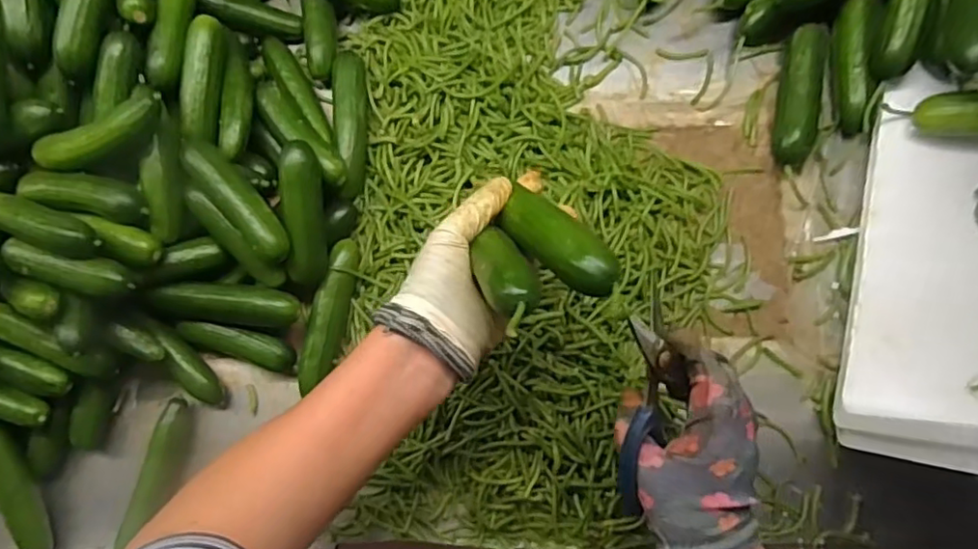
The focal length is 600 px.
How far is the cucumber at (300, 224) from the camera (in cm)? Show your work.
Edges: (295, 140), (309, 290)
True span ≈ 12.1 cm
Span in pixels = √((309 - 295)² + (290 - 140)²) = 151 px
Distance from the camera = focal length × true span / span in pixels = 600 × 12.1 / 151 = 48.1 cm
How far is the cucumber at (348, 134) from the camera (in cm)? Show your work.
Edges: (349, 51), (353, 199)
True span ≈ 12.8 cm
Span in pixels = √((353 - 349)² + (199 - 51)²) = 148 px
Distance from the camera = focal length × true span / span in pixels = 600 × 12.8 / 148 = 51.9 cm
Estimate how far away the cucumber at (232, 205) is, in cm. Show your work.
Edges: (183, 142), (288, 254)
True span ≈ 12.0 cm
Span in pixels = √((288 - 183)² + (254 - 142)²) = 154 px
Distance from the camera = focal length × true span / span in pixels = 600 × 12.0 / 154 = 46.8 cm
